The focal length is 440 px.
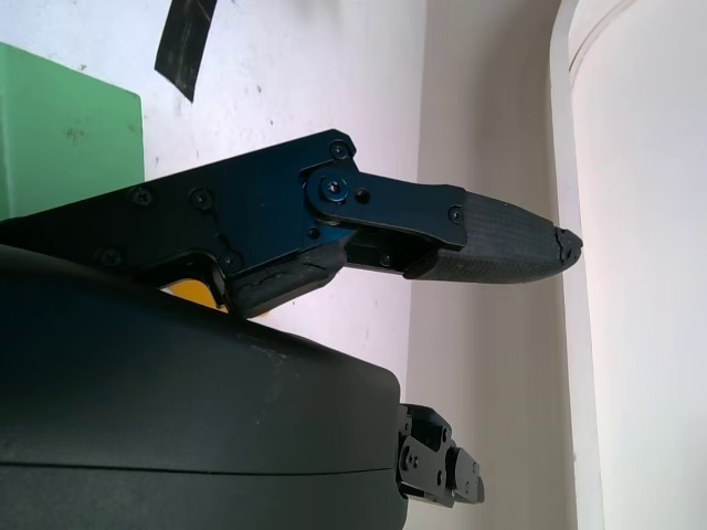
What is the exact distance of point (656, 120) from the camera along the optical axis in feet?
3.275

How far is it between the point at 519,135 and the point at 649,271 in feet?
1.481

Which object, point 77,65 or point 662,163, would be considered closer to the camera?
point 77,65

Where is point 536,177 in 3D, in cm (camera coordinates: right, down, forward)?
(42.8, -22.0, 106.8)

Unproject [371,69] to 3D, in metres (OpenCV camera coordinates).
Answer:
(0.012, -0.269, 0.590)

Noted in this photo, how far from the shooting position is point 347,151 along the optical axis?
0.094 m

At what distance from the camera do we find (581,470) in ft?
2.272

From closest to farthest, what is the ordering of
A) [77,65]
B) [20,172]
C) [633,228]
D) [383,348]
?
[20,172] < [77,65] < [383,348] < [633,228]

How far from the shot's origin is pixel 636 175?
97.6 cm

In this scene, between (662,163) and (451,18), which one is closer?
(662,163)

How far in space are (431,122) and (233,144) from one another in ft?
2.794

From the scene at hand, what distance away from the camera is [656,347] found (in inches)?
33.79

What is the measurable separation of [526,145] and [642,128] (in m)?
0.256

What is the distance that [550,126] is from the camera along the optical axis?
895 millimetres

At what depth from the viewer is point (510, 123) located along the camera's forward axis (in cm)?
113.1

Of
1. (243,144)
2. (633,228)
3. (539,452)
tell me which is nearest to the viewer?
(243,144)

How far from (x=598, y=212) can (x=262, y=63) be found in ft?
2.926

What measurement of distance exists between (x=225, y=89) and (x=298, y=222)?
0.760ft

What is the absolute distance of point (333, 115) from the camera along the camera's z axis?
455mm

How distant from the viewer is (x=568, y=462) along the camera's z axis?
2.394 feet

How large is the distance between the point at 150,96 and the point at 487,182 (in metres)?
0.958

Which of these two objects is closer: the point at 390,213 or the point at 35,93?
the point at 390,213

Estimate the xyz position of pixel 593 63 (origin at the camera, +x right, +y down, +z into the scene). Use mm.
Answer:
(584, -514, 1089)
